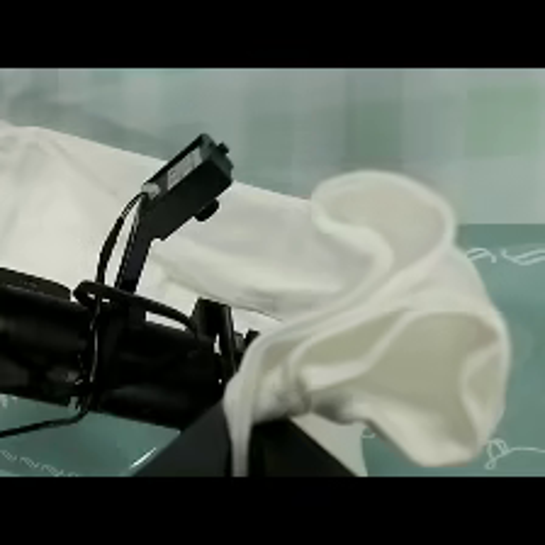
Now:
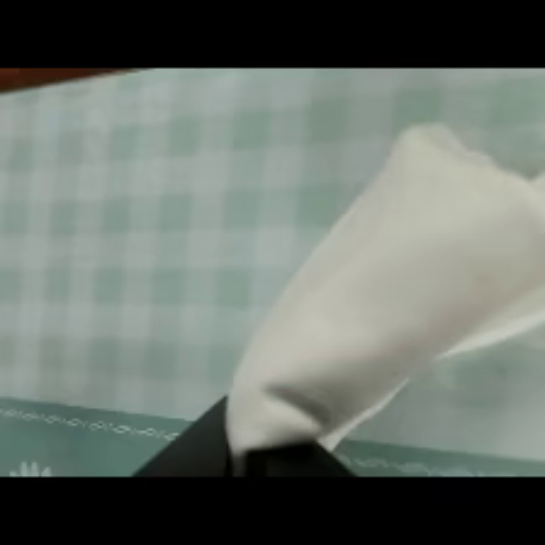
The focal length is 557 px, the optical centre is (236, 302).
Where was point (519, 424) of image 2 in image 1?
[541, 184]
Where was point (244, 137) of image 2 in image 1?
out of view
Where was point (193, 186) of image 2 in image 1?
out of view
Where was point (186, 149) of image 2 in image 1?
out of view
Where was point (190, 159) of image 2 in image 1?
out of view
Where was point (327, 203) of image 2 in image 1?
out of view
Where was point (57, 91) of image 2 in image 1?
out of view
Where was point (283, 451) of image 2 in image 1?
on the gripper
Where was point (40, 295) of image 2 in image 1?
out of view
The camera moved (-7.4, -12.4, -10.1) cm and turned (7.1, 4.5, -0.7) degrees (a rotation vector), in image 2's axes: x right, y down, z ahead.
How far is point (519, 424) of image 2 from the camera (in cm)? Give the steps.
Same point in image 1: (541, 184)
Lens distortion: small
Without the rotation = (541, 184) rotated by (-7.1, -4.5, 0.7) degrees = (483, 261)
Shift in y = 261 - 424 = -163 px
Pixels from centre = 261 - 302 = -41 px
Depth = (focal length * move down - pixels from centre * move ahead) / shift = (557 * (-12.4) - (-41) * (-10.1)) / (-163) = (-6906.8 - 414.1) / (-163) = -7320.9 / (-163) = 44.9 cm
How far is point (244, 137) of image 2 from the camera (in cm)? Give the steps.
Same point in image 1: out of view, so can't triangulate
Depth ≈ 55.4 cm
